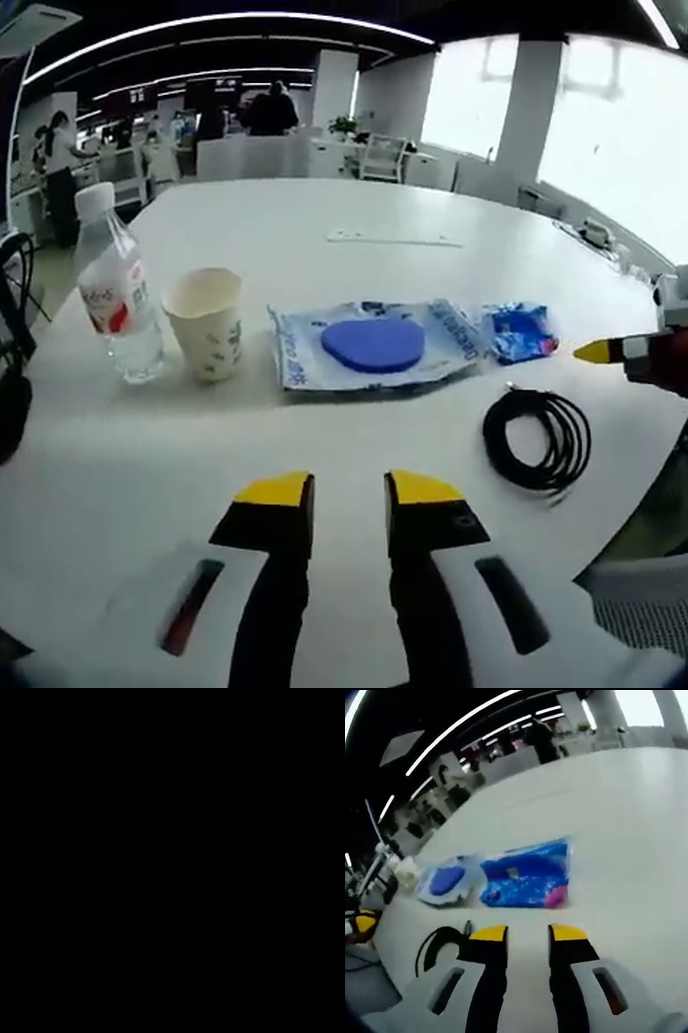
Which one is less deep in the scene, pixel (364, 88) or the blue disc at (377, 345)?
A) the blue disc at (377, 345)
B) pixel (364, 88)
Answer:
A
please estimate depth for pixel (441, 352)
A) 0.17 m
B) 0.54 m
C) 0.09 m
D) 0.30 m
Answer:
D
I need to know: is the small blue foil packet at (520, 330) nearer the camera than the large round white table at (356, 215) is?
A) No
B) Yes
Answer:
B
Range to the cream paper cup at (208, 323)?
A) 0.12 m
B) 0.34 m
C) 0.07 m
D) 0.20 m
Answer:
D
